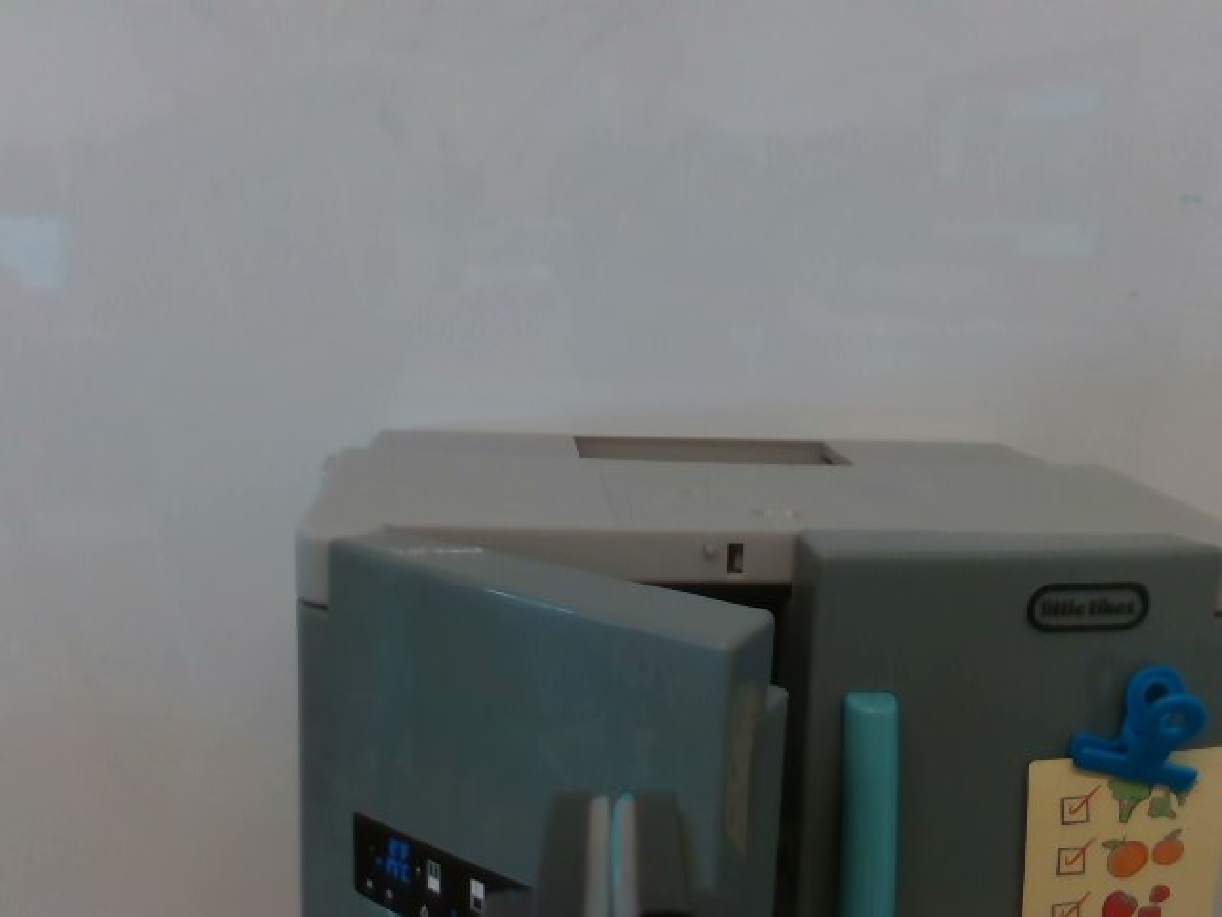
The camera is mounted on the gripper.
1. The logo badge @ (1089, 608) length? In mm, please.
45 mm
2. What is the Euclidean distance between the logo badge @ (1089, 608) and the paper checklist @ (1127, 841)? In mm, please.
91 mm
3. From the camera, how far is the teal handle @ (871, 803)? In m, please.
0.425 m
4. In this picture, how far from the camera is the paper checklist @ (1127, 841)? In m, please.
0.440 m
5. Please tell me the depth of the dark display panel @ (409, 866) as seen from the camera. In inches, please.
15.2 in
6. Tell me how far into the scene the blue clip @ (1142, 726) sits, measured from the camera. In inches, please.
16.8 in
